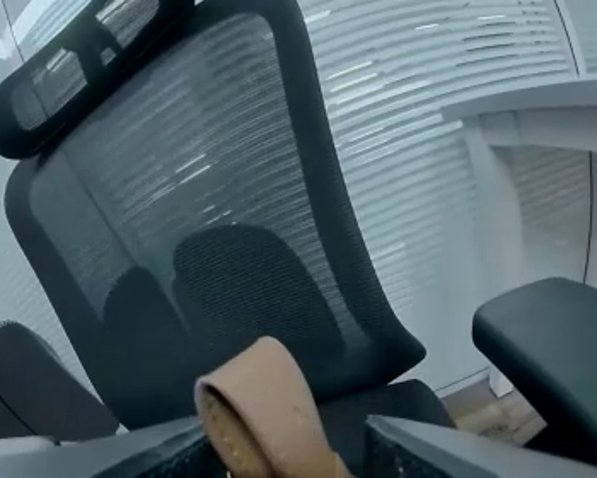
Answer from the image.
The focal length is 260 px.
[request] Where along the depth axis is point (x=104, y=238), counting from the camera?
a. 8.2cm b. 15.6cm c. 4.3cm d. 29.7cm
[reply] d
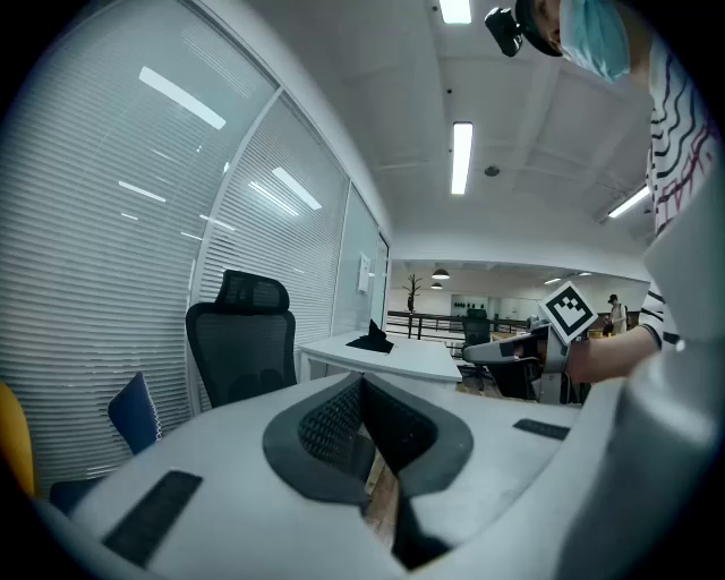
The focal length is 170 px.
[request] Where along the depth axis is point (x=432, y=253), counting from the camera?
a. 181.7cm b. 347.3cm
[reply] b
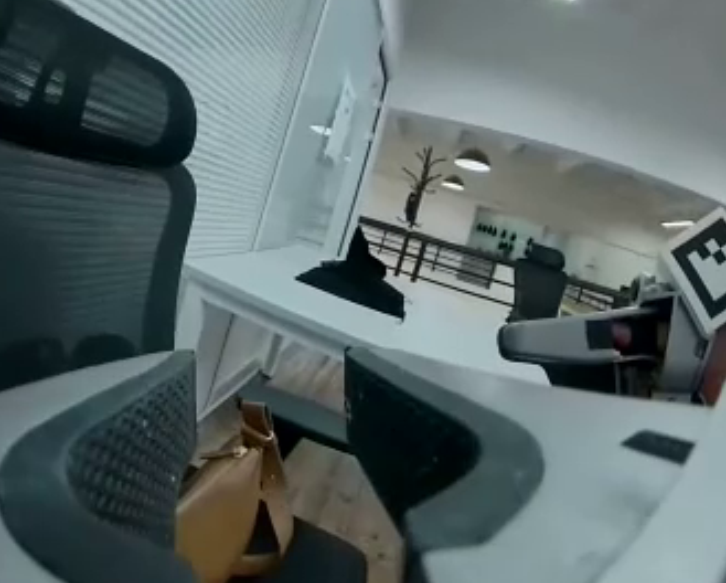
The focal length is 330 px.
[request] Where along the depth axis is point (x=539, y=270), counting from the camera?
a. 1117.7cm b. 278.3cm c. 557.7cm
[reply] b
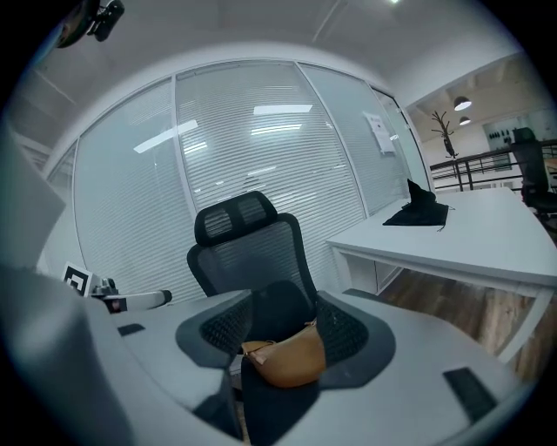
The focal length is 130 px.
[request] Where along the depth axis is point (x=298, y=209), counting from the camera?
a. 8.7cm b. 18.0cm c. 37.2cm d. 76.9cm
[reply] d
